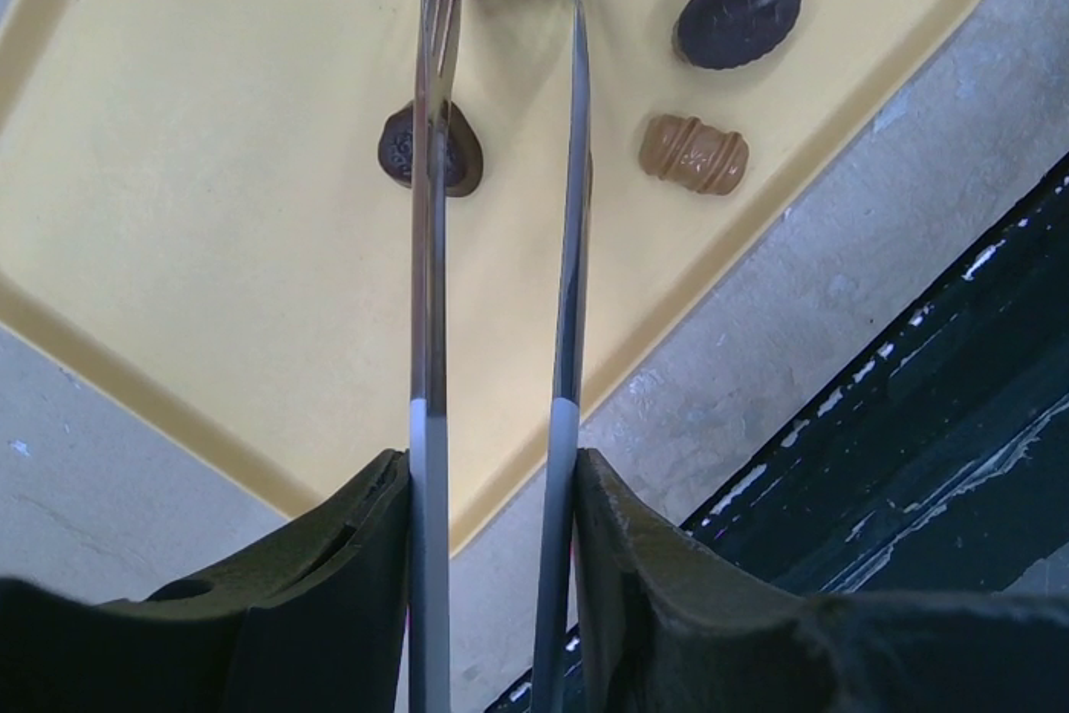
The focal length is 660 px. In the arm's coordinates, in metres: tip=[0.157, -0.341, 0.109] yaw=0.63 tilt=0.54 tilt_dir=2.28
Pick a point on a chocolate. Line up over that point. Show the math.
Chocolate: pixel (737, 16)
Going straight down, the gripper lands at: (518, 347)
Gap right in the picture ≈ 0.062 m
Gap up in the picture ≈ 0.104 m
Picture right, in the arm's axes = (cos(yaw), sin(yaw)) = (cos(0.63), sin(0.63)) = (0.808, 0.589)
Picture up, in the arm's axes = (-sin(yaw), cos(yaw)) = (-0.589, 0.808)
Move = gap right · picture right + gap up · picture up = 0.062 · (0.808, 0.589) + 0.104 · (-0.589, 0.808) = (-0.011, 0.121) m
New position = tip + move = (0.157, -0.341) + (-0.011, 0.121) = (0.146, -0.220) m
Distance to move = √((-0.011)² + 0.121²) = 0.121 m
Lined up already (within 0.02 m)? 0.121 ≥ 0.02, so no
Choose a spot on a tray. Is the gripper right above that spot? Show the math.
Tray: pixel (165, 216)
Going straight down, the gripper lands at: (518, 347)
Gap right in the picture ≈ -0.122 m
Gap up in the picture ≈ 0.045 m
Picture right, in the arm's axes = (cos(yaw), sin(yaw)) = (cos(0.63), sin(0.63)) = (0.808, 0.589)
Picture up, in the arm's axes = (-sin(yaw), cos(yaw)) = (-0.589, 0.808)
Move = gap right · picture right + gap up · picture up = -0.122 · (0.808, 0.589) + 0.045 · (-0.589, 0.808) = (-0.125, -0.035) m
New position = tip + move = (0.157, -0.341) + (-0.125, -0.035) = (0.032, -0.376) m
Distance to move = √((-0.125)² + (-0.035)²) = 0.130 m
Lined up (within 0.02 m)? 0.130 ≥ 0.02, so no
